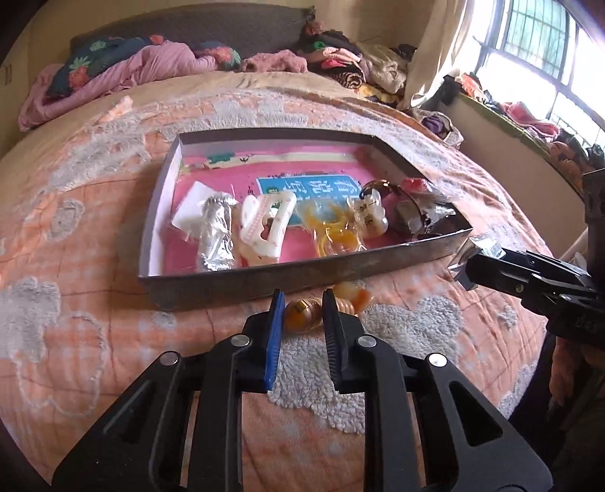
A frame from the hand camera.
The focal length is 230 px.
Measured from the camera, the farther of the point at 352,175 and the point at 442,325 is the point at 352,175.
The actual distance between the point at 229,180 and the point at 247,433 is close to 0.238 m.
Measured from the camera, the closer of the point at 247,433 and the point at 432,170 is the point at 247,433.
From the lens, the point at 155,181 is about 0.229 m away.
